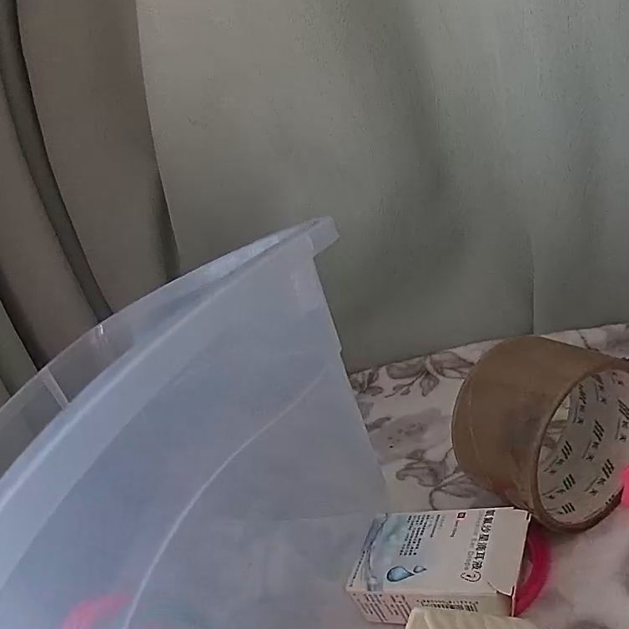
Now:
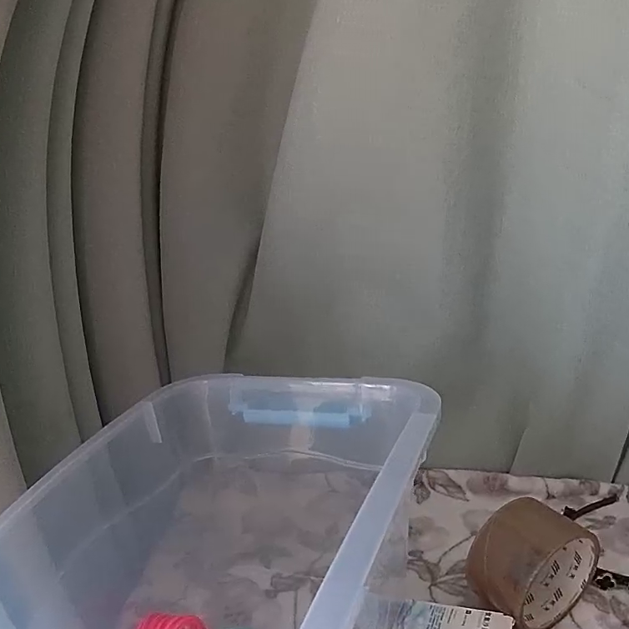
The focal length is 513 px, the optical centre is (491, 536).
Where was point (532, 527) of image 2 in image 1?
[529, 368]
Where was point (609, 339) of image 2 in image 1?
[599, 127]
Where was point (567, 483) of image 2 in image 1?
[610, 330]
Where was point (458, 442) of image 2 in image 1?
[456, 311]
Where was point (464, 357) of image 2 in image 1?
[429, 205]
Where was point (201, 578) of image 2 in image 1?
hidden
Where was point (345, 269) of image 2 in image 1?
[253, 155]
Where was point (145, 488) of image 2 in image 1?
hidden
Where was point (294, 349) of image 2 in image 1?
hidden
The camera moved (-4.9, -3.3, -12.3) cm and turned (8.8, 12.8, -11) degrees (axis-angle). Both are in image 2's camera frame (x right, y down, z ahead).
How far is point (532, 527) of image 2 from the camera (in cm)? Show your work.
In image 1: (529, 368)
Lens distortion: too large to triangulate
Estimated depth ~ 34.1 cm
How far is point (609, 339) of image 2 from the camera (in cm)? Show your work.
In image 1: (599, 127)
Lens distortion: too large to triangulate
Estimated depth ~ 41.1 cm
